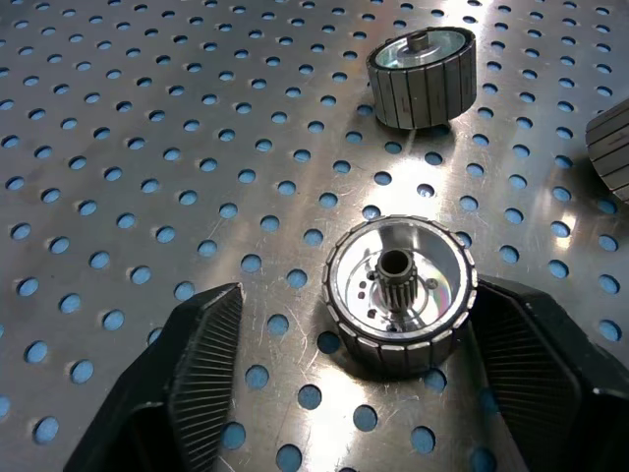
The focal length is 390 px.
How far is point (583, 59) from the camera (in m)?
0.166
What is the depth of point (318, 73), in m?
0.166
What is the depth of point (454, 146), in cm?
14.2
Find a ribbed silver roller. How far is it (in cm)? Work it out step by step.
Pixel: (423, 71)
Edges: (372, 88), (475, 68)
Size in the image = √((475 − 372)² + (88 − 68)²) = 105 px
Actual size ≈ 3.5 cm
Depth = focal length × actual size ÷ size in the image = 390 × 3.5 ÷ 105 = 13.0 cm
